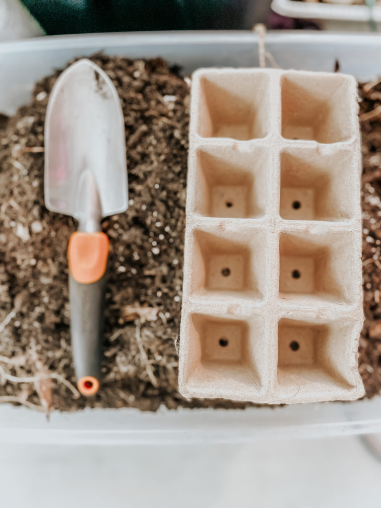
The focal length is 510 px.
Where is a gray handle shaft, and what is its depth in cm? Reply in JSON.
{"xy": [87, 325], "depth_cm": 45.4}
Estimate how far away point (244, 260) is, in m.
0.462
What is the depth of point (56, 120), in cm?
47.9
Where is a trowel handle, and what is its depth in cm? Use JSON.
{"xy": [87, 304], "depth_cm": 45.2}
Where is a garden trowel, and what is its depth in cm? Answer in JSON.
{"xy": [85, 196], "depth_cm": 46.9}
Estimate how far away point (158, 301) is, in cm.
47.7
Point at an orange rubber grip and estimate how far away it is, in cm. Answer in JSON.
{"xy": [88, 256], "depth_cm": 44.6}
